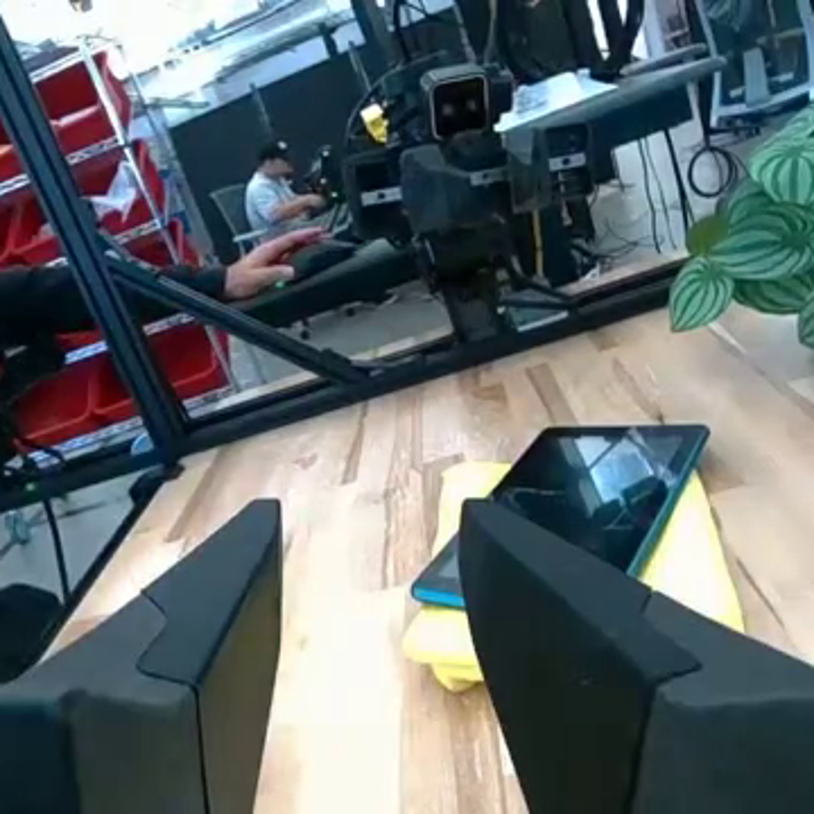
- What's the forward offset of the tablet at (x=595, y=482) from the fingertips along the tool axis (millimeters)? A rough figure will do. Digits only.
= 295
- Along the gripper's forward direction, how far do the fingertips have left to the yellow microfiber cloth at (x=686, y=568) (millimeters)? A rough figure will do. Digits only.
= 203
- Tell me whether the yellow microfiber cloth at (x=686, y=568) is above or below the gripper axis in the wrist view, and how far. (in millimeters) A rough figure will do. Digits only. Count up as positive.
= -136
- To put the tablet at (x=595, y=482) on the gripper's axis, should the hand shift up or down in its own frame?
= down
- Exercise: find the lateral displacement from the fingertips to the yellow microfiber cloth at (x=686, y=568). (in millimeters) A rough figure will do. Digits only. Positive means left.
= -166
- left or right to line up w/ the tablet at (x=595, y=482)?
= right
